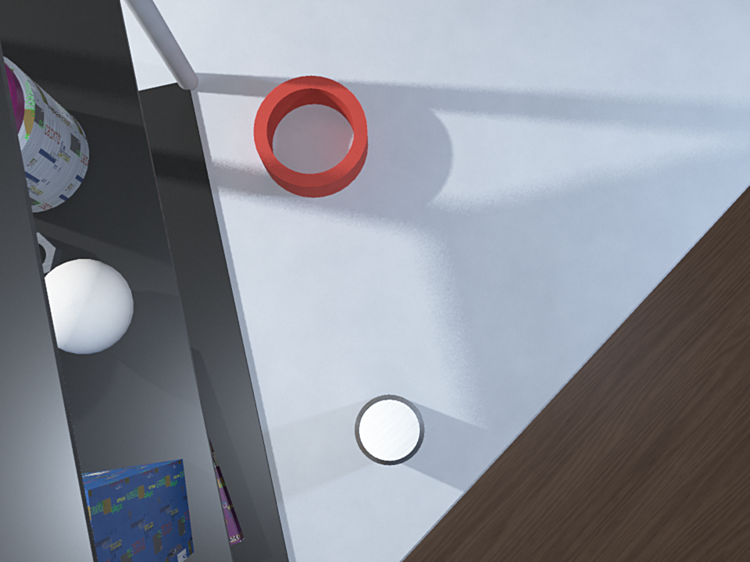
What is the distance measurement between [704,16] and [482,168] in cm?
25.2

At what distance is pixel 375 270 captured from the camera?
89.3 centimetres

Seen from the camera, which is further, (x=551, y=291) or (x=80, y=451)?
(x=551, y=291)

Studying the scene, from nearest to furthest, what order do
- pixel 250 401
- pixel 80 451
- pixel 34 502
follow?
pixel 34 502 < pixel 80 451 < pixel 250 401

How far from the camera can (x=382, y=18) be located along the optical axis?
3.018 feet

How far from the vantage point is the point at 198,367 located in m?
0.879

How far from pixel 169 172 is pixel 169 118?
1.97 inches

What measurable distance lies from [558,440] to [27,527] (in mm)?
1212

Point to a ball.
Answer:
(88,305)

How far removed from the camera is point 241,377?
2.880ft

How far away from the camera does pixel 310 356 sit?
88.5 cm

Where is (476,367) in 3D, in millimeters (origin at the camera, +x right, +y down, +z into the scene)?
(90, 77, 883)

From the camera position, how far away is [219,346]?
0.881 m

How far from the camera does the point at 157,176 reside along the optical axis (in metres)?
0.899

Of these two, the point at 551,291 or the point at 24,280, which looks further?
the point at 551,291

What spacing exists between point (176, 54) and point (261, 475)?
368mm

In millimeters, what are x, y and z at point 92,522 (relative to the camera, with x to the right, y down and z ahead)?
(-117, 100, 411)

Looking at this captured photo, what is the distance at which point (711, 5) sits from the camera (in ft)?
3.016
